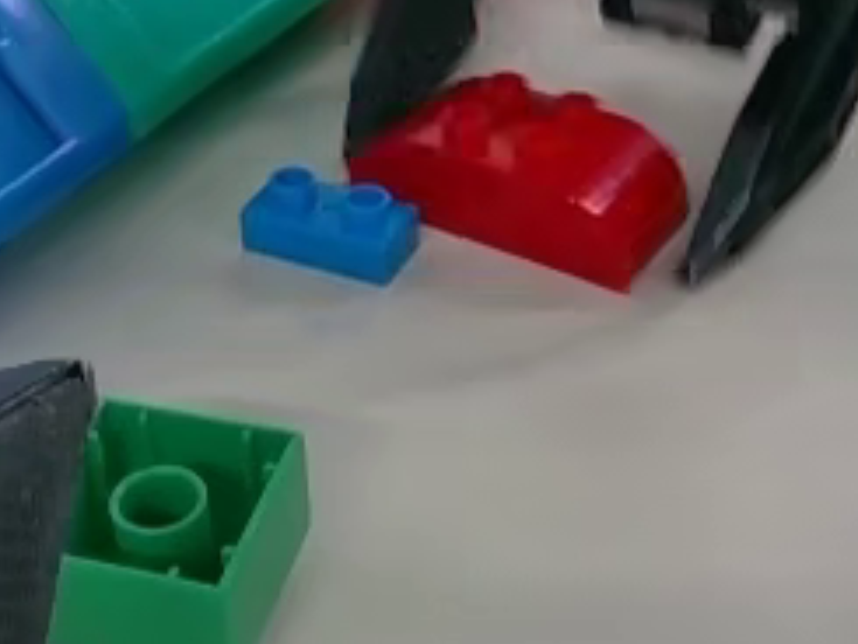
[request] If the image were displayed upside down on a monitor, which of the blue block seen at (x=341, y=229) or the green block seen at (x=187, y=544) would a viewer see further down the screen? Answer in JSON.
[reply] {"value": "the blue block"}
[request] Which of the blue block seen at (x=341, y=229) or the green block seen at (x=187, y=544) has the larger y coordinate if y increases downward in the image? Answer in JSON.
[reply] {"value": "the green block"}
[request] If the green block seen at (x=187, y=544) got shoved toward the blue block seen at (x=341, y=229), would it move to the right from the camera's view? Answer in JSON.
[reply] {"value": "yes"}
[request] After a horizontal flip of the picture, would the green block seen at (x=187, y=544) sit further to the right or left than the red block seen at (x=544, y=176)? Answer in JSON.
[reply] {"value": "right"}
